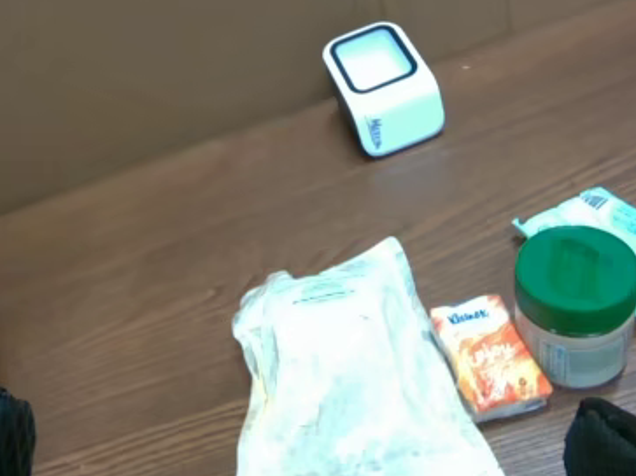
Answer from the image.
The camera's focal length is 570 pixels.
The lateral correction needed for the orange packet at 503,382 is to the right.
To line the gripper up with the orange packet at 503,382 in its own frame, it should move 0.129 m right and 0.169 m down.
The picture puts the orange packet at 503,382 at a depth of 0.346 m.
